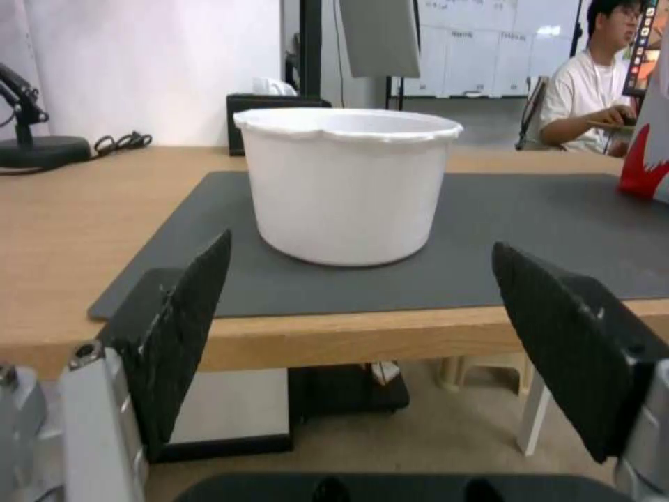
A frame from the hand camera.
Q: Okay, point (x=470, y=383) versus point (x=587, y=96): which one's closer to the camera?
A: point (x=470, y=383)
Q: Work out how much farther point (x=197, y=200) lies from the camera than point (x=366, y=270) does.
A: 14.8 centimeters
Q: what depth is point (x=155, y=47) at
A: 78.0 centimeters
Q: Need depth of point (x=603, y=67) from the camera.
A: 192.9 centimeters
